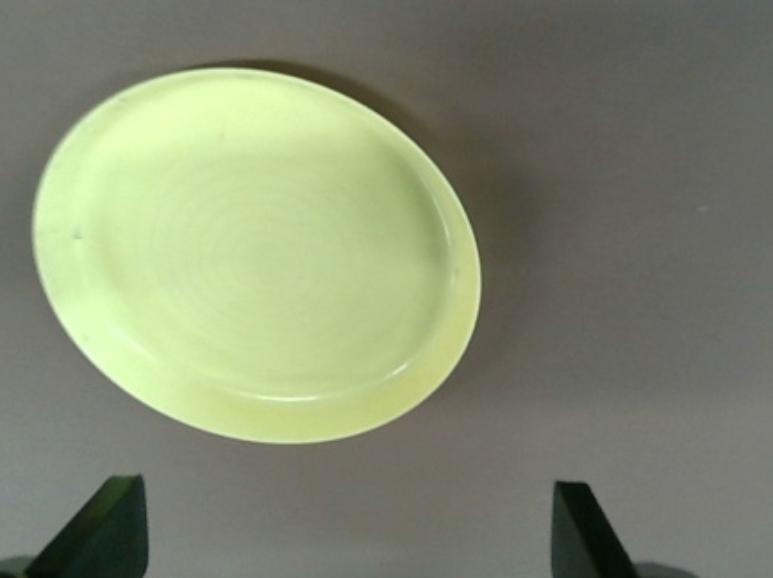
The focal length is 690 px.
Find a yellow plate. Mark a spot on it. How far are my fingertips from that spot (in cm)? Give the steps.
Where the fingertips would meet: pixel (355, 494), depth ≈ 16.4 cm
Yellow plate: pixel (256, 254), depth ≈ 30.2 cm
Ahead = object depth - fingertip depth = 30.2 - 16.4 = 13.8 cm
Right of the fingertips ≈ -5.2 cm
Down from the fingertips ≈ -5.5 cm
Total distance = sqrt(ahead^2 + right^2 + down^2) = sqrt(13.8^2 + (-5.2)^2 + (-5.5)^2) = 15.7 cm
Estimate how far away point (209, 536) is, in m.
0.409
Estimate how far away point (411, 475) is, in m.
0.373
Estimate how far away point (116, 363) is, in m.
0.321
